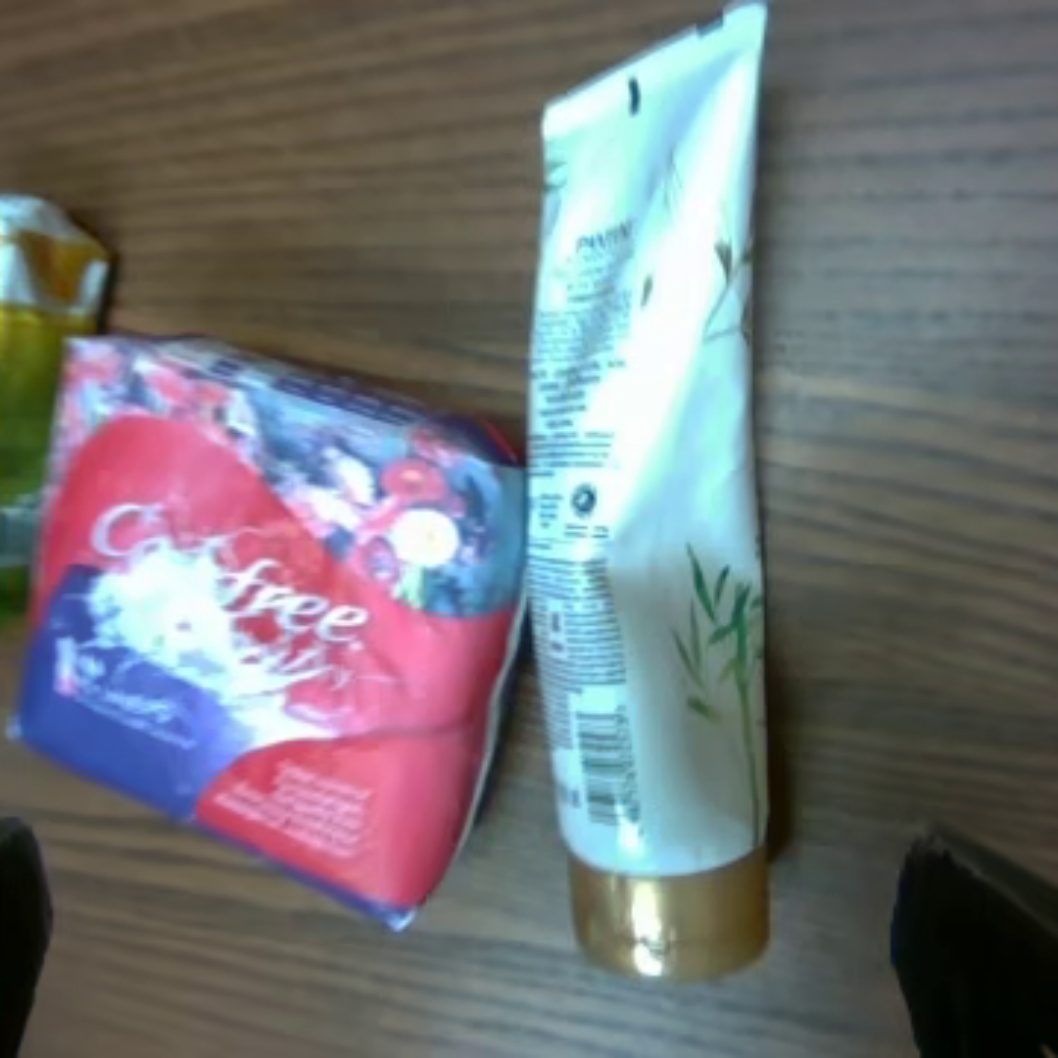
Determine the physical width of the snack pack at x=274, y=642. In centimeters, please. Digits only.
12.8

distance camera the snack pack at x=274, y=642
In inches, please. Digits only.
8.7

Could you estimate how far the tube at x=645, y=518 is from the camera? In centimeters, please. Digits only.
21.0

